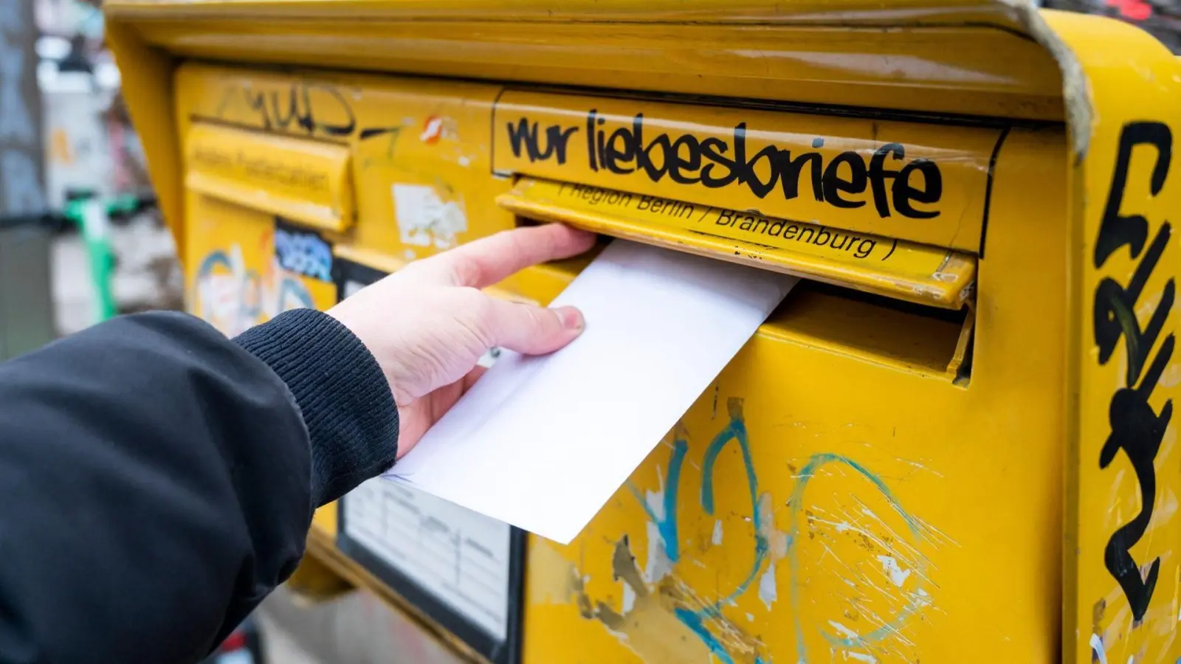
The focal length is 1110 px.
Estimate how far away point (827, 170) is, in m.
0.423
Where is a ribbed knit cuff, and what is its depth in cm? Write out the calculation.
Pixel: (331, 396)
Edges: (288, 310), (371, 476)
Span in the image = sqrt((371 - 288)**2 + (476 - 310)**2) = 186 px
Actual span ~ 7.5 cm
Depth = focal length * actual span / span in the image = 1110 * 7.5 / 186 = 44.8 cm
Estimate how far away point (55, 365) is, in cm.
39.0
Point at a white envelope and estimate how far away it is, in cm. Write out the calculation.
Pixel: (594, 389)
Edges: (456, 502), (753, 268)
Span in the image = sqrt((753 - 456)**2 + (502 - 268)**2) = 378 px
Actual span ~ 16.0 cm
Depth = focal length * actual span / span in the image = 1110 * 16.0 / 378 = 47.0 cm
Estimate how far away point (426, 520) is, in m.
0.660
